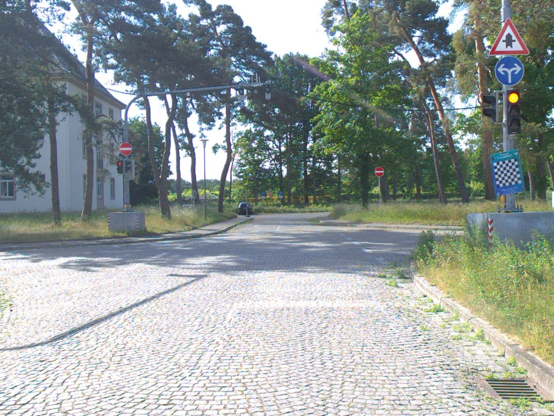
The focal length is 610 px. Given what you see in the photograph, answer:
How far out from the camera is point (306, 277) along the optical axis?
12066mm

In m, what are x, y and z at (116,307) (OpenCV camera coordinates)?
(-2.48, 1.47, 9.63)

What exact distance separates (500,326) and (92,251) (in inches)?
629

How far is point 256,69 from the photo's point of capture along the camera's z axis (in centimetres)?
5748

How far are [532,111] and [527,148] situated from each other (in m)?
2.51

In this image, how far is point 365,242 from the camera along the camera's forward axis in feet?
69.4

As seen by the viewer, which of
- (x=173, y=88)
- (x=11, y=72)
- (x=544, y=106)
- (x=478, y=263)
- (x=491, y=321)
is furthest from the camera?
(x=544, y=106)

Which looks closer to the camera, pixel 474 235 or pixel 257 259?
pixel 474 235

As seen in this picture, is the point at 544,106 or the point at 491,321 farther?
the point at 544,106

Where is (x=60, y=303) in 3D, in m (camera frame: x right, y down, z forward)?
(-3.72, 1.57, 10.78)

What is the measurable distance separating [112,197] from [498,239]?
5862cm

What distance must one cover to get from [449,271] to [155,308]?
187 inches

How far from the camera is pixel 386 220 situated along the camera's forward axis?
36795mm

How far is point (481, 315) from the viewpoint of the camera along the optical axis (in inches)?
299

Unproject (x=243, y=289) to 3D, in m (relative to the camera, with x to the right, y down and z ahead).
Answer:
(-0.58, 1.35, 10.80)

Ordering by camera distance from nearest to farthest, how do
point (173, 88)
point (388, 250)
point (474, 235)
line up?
point (474, 235) < point (388, 250) < point (173, 88)

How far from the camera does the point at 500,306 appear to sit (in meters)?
7.45

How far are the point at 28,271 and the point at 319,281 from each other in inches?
319

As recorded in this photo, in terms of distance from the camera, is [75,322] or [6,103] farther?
[6,103]

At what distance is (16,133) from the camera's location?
24501 mm

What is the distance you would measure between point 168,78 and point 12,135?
354 inches

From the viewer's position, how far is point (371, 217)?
128 feet

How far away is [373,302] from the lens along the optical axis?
362 inches
